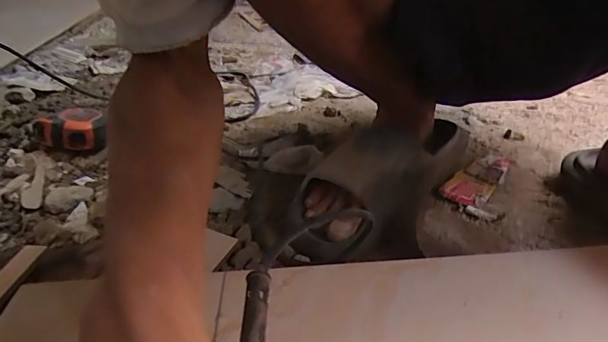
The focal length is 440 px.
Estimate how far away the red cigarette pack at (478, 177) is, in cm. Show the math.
Opposite edges: (454, 202), (503, 158)
Real span ≈ 8.3 cm
Span in pixels = √((503 - 454)² + (202 - 158)²) = 66 px
Depth = focal length · real span / span in pixels = 440 · 8.3 / 66 = 55.3 cm
